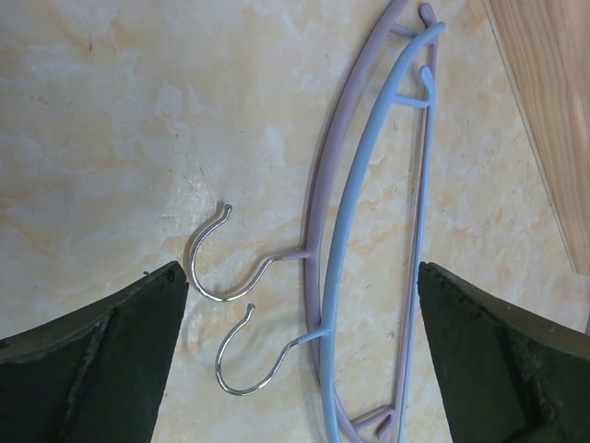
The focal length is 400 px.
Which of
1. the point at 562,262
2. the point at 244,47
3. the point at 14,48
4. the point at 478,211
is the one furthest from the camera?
the point at 562,262

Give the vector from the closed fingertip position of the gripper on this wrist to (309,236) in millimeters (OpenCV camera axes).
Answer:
(7, -9, 117)

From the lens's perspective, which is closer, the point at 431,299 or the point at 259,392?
the point at 431,299

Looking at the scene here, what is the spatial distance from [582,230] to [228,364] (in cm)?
52.0

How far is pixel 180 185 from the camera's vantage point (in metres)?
0.208

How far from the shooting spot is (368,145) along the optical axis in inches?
10.22

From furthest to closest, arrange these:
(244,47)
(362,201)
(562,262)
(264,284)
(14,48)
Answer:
1. (562,262)
2. (362,201)
3. (264,284)
4. (244,47)
5. (14,48)

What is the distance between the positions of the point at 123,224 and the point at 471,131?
31.9 cm

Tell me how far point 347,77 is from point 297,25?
0.050m

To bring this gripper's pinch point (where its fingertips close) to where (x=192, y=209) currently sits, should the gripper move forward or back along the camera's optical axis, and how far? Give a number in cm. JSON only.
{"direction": "forward", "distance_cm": 6.5}

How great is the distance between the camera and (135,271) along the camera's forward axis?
201mm

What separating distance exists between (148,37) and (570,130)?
41.8 cm

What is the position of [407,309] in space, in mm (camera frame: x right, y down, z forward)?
(100, 78, 352)

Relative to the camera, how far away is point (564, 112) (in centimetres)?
39.3

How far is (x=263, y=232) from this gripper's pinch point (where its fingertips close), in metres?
0.099

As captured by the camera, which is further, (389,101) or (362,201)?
(362,201)

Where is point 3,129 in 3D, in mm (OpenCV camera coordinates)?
(-117, -37, 160)

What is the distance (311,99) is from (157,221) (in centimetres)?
12.1

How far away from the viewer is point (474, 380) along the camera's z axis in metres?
0.099

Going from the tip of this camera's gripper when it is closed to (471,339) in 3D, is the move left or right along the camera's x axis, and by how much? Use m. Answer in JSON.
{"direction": "right", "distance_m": 0.043}

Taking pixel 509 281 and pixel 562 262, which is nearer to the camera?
pixel 509 281

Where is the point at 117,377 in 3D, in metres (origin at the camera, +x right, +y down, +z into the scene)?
(-0.042, 0.037, 0.095)

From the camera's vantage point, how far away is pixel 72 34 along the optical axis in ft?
0.553

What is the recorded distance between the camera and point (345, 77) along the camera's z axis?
26.5 cm

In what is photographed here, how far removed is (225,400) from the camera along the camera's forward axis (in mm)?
248

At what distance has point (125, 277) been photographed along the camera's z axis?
0.651 feet

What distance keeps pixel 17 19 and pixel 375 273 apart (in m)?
0.265
